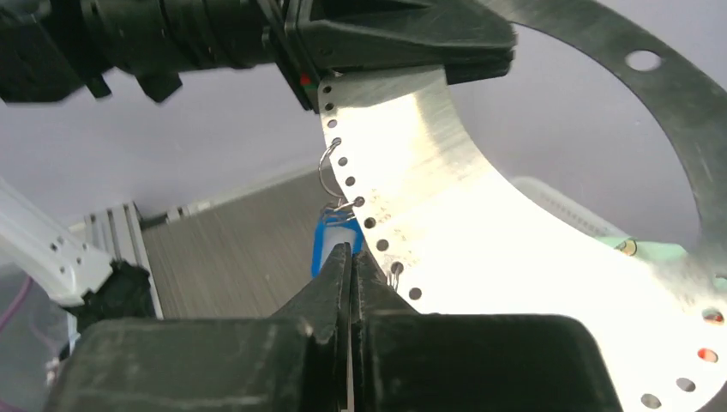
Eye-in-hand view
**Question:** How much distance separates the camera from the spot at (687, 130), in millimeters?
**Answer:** 132 mm

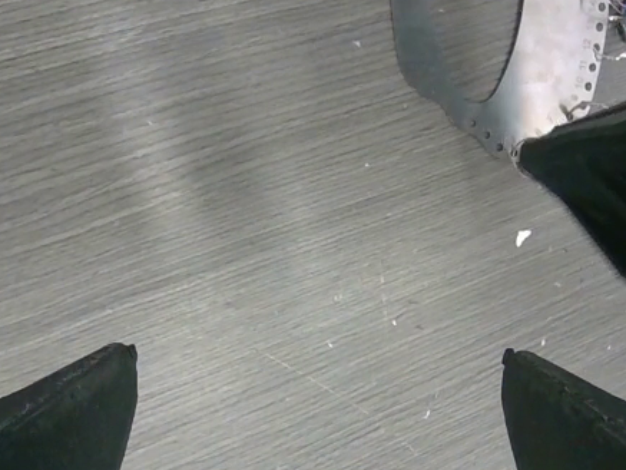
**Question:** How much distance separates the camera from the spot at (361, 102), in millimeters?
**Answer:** 280 mm

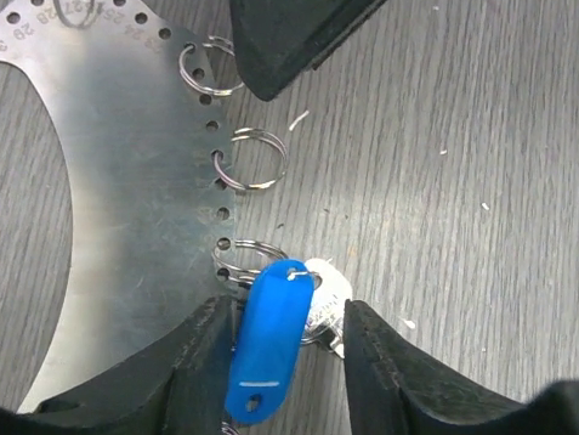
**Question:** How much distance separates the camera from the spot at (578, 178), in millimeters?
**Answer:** 187 mm

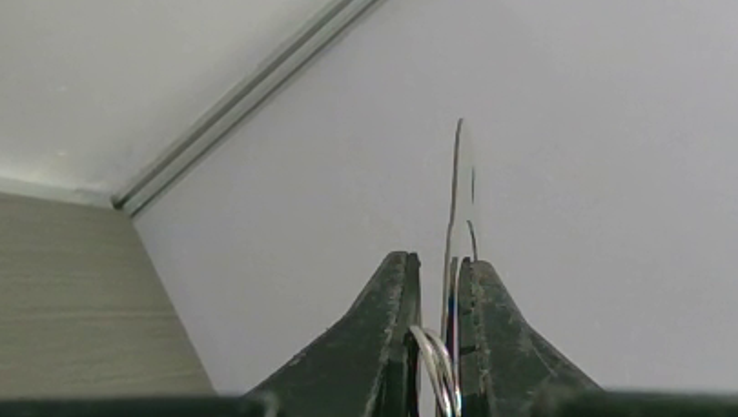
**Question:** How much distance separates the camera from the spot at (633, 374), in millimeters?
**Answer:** 714 mm

